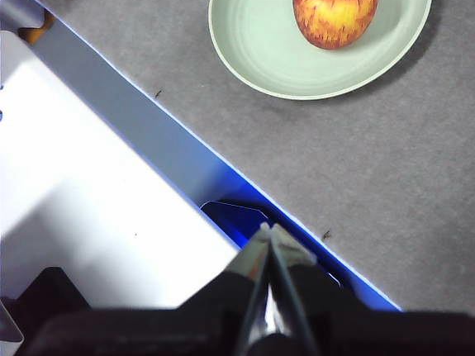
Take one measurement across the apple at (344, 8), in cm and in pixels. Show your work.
Real size ≈ 6.6 cm
Opposite edges: (293, 8), (376, 8)
Size in pixels = 376 − 293 = 83 px
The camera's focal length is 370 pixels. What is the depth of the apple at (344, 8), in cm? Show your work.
Distance from the camera = focal length × real size / size in pixels = 370 × 6.6 / 83 = 29.4 cm
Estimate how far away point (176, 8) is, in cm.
40.6
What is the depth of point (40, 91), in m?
0.422
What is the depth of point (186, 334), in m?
0.053
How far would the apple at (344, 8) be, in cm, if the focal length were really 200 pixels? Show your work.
Distance from the camera = focal length × real size / size in pixels = 200 × 6.6 / 83 = 15.9 cm
